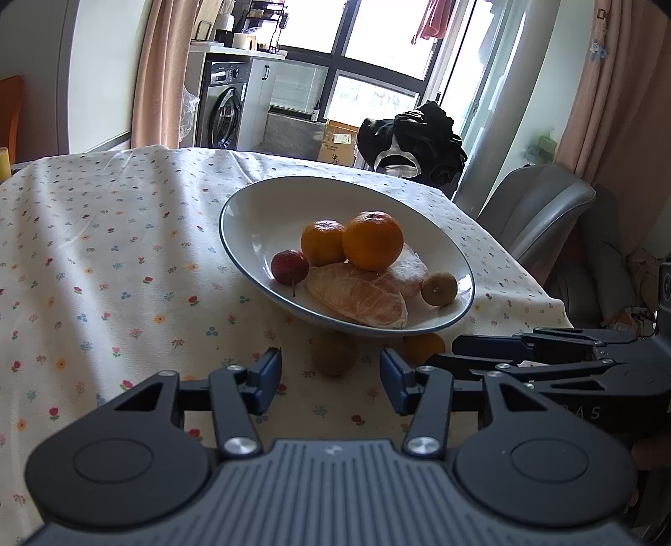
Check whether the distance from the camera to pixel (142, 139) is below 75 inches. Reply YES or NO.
YES.

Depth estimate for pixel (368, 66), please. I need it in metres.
About 2.178 metres from the camera.

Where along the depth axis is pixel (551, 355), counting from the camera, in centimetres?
It's 16.7 centimetres away.

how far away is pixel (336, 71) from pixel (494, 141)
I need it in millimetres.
Best guess: 1803 millimetres.

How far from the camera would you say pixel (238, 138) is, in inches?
Depth: 77.0 inches.

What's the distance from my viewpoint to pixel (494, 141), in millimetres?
Somewhere near 1069 millimetres.

